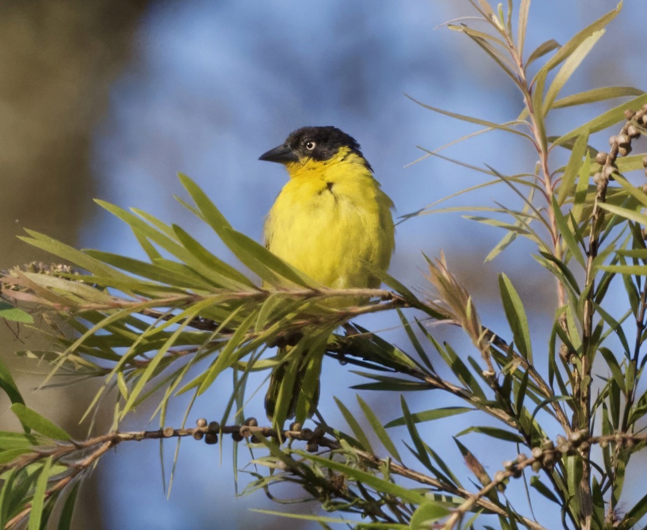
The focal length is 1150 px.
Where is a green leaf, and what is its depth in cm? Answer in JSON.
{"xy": [245, 243], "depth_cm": 46.5}
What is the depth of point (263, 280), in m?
0.503
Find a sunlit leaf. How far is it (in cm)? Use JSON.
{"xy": [378, 429], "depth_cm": 50.0}
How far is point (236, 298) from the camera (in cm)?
50.0
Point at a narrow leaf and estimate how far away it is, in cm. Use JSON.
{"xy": [515, 316], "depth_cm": 50.4}
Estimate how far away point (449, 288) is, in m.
0.497
